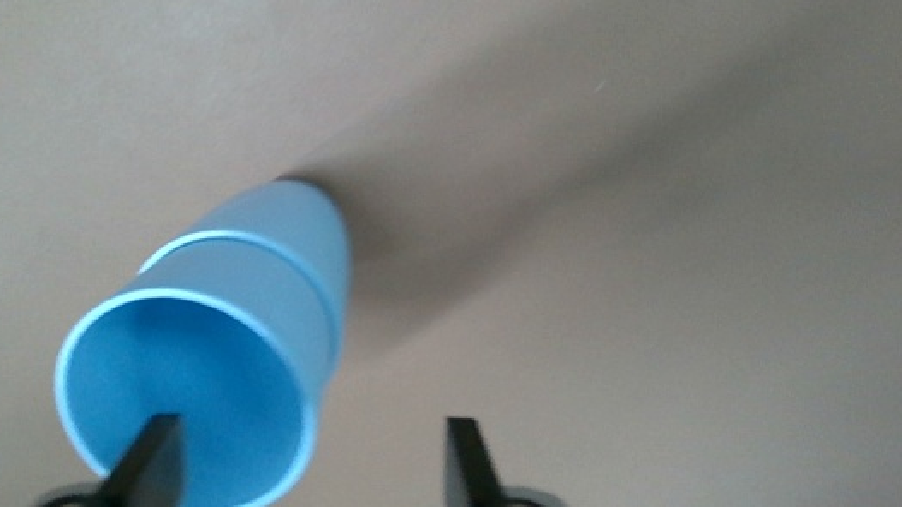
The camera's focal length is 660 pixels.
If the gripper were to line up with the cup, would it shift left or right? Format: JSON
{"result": "left"}
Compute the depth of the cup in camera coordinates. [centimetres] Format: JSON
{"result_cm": 24.9}
